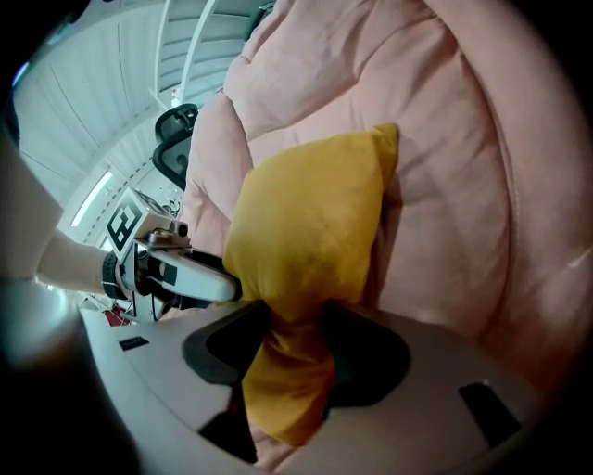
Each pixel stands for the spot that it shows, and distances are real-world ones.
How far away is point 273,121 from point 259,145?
0.184 ft

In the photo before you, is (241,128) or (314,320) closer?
(314,320)

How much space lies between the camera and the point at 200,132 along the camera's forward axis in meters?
0.25

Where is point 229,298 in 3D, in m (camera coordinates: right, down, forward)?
(-0.063, 0.060, 0.117)

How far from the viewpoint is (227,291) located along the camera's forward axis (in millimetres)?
115

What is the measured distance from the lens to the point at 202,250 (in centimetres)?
24.4

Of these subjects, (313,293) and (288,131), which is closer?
(313,293)

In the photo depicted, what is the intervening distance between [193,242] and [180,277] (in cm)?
18.2

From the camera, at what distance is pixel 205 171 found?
0.848 ft

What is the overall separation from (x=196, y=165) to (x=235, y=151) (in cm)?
10.1

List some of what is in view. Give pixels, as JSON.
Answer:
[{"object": "pillow", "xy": [306, 223]}]

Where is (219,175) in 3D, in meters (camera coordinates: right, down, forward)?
(-0.164, -0.123, 0.259)

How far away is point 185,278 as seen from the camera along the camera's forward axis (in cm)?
10.2

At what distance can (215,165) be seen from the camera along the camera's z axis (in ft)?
0.84

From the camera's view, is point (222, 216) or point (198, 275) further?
point (222, 216)

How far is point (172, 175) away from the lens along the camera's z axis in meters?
0.48

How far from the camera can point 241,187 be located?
0.862 feet

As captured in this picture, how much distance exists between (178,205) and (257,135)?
66.48 inches
